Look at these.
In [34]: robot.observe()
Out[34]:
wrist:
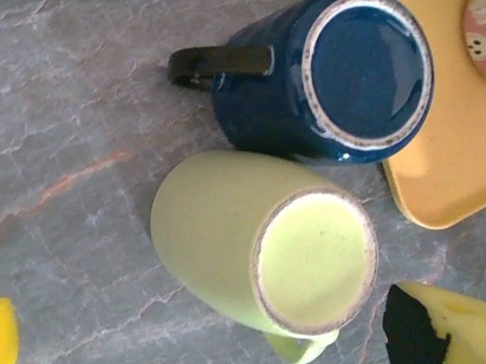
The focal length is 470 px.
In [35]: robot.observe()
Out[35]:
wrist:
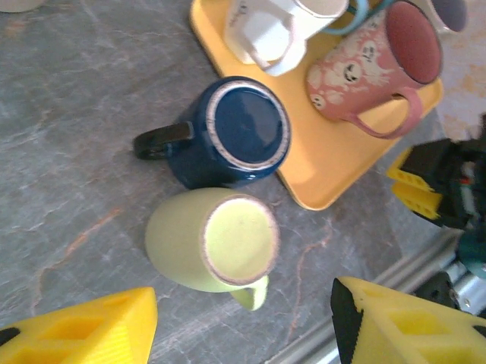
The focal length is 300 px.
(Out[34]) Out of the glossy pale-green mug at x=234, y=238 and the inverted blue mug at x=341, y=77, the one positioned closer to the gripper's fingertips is the glossy pale-green mug.
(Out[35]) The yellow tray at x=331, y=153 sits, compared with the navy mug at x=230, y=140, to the right in the photo.
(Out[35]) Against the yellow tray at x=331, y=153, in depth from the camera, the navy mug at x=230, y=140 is closer.
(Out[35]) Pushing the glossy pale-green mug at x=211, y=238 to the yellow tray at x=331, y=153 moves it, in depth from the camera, farther
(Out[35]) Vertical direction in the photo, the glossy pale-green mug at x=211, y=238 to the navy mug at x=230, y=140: up.
